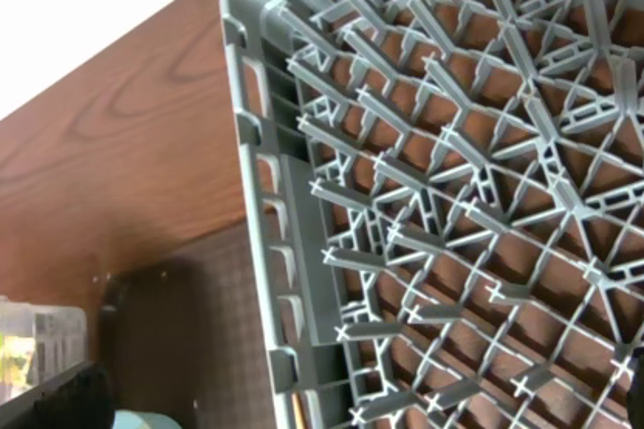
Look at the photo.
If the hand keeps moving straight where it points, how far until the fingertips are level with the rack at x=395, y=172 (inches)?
12.4 in

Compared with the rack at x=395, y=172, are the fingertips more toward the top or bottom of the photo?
bottom

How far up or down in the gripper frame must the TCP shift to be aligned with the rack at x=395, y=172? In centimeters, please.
6.7 cm down

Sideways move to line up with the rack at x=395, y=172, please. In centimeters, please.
1.5 cm to the right

